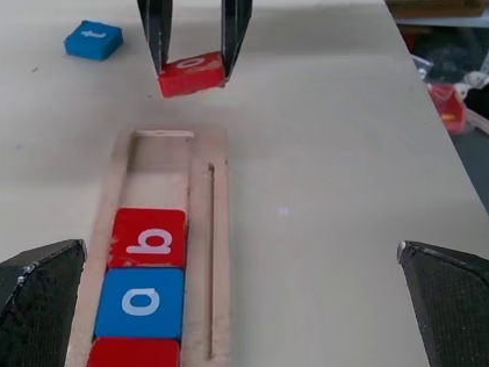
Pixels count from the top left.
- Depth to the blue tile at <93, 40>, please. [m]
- About 0.299 metres
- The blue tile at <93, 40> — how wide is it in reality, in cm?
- About 3.4 centimetres
